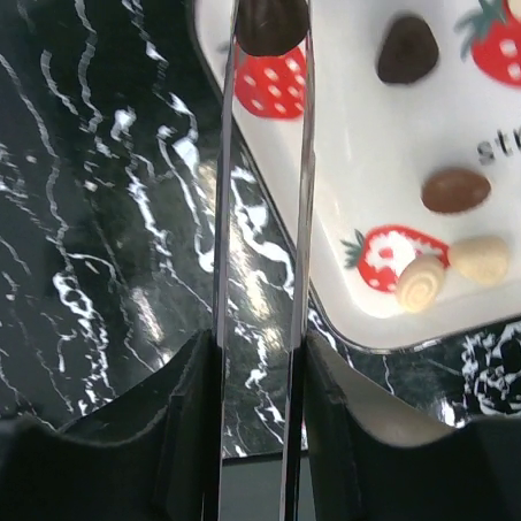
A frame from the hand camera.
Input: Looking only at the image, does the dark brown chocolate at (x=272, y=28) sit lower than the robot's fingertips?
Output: no
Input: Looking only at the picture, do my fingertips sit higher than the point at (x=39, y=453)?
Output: yes
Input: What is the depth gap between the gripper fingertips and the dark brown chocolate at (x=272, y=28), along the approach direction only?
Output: approximately 11.9 cm
